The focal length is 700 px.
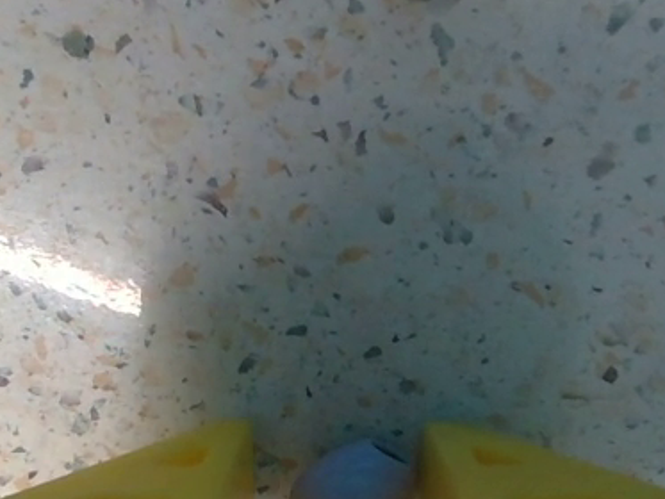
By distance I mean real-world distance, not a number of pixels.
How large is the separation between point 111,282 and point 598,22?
6.6 cm

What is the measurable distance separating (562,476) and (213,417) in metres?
0.044

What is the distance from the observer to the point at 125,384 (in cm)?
9.3

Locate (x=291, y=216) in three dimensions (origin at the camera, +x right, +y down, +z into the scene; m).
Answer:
(-0.005, -0.004, 0.084)

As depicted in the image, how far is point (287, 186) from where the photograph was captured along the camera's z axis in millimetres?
83

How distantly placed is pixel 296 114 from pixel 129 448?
51 millimetres

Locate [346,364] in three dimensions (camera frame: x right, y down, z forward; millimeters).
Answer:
(2, 15, 91)

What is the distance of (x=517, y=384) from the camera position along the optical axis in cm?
9.0

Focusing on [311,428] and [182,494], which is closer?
[182,494]

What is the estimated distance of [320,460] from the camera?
3.64 inches

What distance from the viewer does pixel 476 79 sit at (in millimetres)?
78

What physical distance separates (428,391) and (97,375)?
43mm

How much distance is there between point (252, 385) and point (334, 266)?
0.065 feet

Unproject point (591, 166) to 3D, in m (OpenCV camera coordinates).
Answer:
(0.030, -0.010, 0.081)

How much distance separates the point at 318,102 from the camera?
3.14 inches

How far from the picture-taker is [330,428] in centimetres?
9.4

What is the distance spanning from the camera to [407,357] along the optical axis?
9.0 cm

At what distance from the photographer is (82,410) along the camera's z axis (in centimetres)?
9.5
